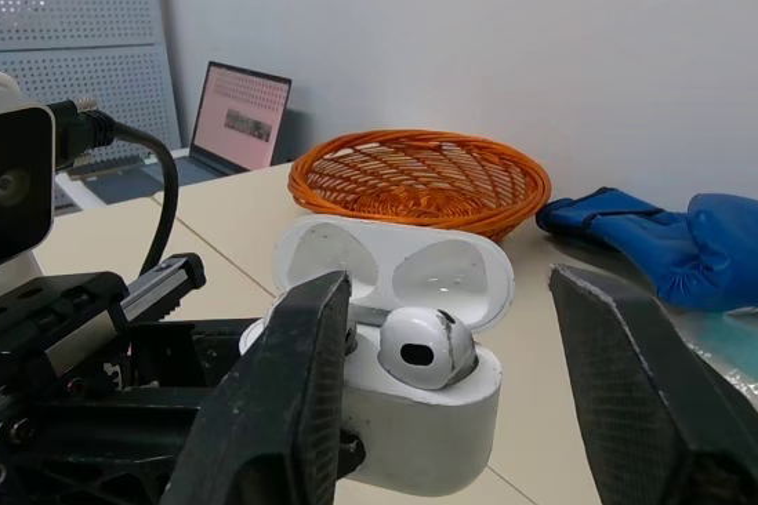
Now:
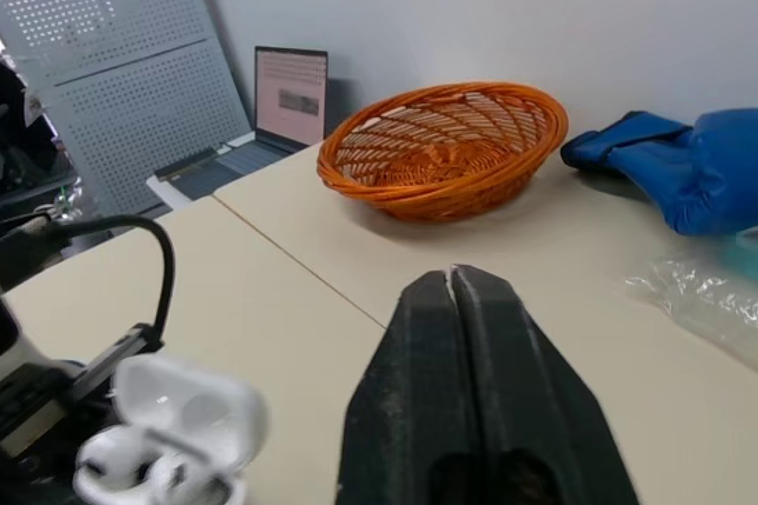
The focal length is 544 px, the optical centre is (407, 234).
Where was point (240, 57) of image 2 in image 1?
[186, 69]
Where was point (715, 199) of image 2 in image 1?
[718, 274]
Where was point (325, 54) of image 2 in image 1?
[288, 81]
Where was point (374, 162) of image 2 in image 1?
[342, 192]
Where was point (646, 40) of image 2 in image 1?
[629, 122]
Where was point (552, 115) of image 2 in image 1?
[537, 175]
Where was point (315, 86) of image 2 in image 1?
[271, 111]
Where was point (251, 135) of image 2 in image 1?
[185, 151]
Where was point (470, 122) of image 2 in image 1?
[442, 171]
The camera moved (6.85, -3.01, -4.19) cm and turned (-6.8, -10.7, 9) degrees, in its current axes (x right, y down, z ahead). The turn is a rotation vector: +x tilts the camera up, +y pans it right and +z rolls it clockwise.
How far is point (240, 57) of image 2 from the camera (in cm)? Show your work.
Same point in image 1: (186, 69)
Lens distortion: small
Without the rotation = (186, 69) rotated by (6.8, 10.7, -9) degrees = (264, 37)
Shift in x = 264 - 240 = 24 px
Pixels from centre = 264 - 407 = -143 px
Depth = (focal length * move right - pixels from centre * move ahead) / shift = (544 * 6.85 - (-143) * (-4.19)) / 24 = (3726.4 - 599.17) / 24 = 3127.23 / 24 = 130.3 cm
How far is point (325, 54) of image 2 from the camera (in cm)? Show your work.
Same point in image 1: (288, 81)
Lens distortion: small
Without the rotation = (288, 81) rotated by (6.8, 10.7, -9) degrees = (361, 27)
Shift in x = 361 - 325 = 36 px
Pixels from centre = 361 - 407 = -46 px
Depth = (focal length * move right - pixels from centre * move ahead) / shift = (544 * 6.85 - (-46) * (-4.19)) / 36 = (3726.4 - 192.74) / 36 = 3533.66 / 36 = 98.2 cm
